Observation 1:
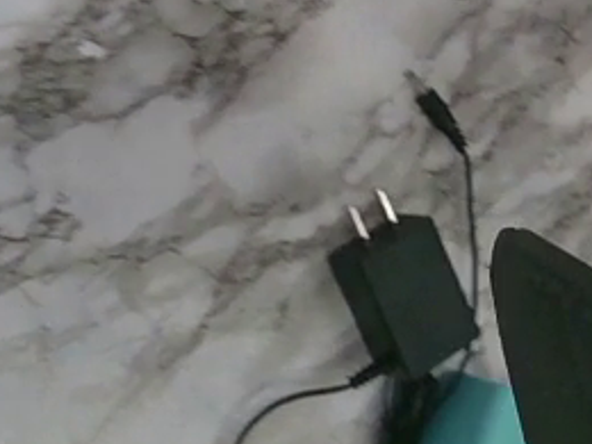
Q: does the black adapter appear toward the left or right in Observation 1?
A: right
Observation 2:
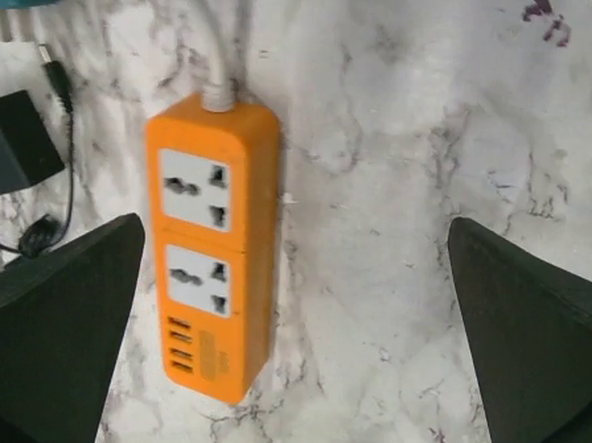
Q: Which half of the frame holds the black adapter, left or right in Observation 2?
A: left
